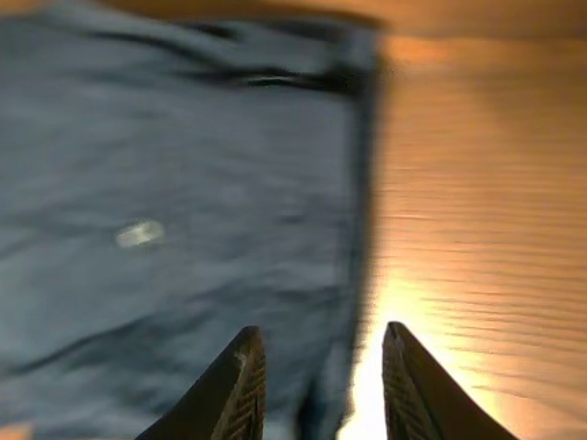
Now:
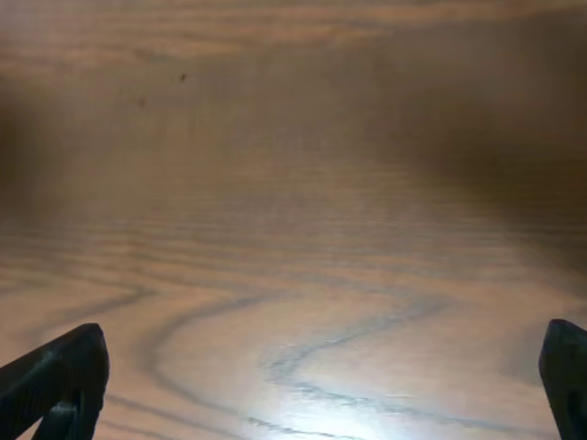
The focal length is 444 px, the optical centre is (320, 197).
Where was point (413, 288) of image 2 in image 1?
hidden
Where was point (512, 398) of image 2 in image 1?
out of view
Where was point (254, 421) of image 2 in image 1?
out of view
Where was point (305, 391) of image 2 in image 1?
out of view
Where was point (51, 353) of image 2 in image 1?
on the gripper
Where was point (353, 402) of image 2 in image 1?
out of view
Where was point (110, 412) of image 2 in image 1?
out of view
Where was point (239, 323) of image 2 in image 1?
hidden
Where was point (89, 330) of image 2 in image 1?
on the gripper
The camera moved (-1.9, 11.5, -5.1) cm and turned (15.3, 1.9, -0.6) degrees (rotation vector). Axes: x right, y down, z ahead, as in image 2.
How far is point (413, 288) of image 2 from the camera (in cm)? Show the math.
Same point in image 1: hidden, so can't triangulate
Depth ≈ 26.3 cm
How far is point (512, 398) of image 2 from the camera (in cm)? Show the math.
Same point in image 1: out of view, so can't triangulate
Depth ≈ 23.8 cm
